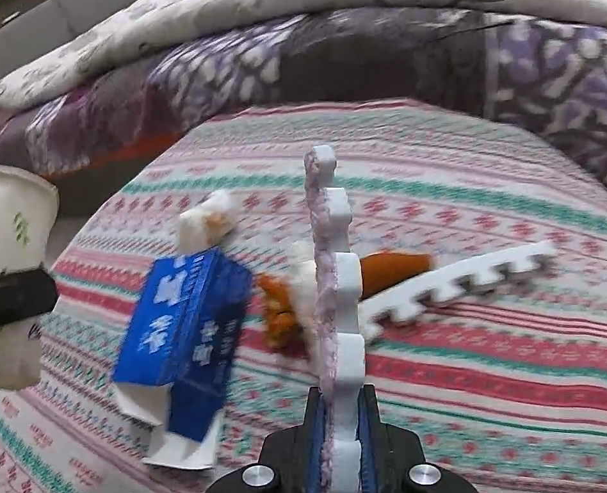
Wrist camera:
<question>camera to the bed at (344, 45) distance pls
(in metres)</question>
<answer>0.45 metres from the camera.</answer>
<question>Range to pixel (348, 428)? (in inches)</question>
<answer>Close to 4 inches.</answer>
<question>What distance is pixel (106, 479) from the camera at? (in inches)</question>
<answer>Depth: 8 inches.</answer>
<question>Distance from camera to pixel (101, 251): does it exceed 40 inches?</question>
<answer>No.</answer>
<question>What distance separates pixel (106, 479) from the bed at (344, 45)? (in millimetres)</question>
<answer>~502 millimetres</answer>
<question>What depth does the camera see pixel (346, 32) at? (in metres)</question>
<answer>It's about 0.45 metres away.</answer>
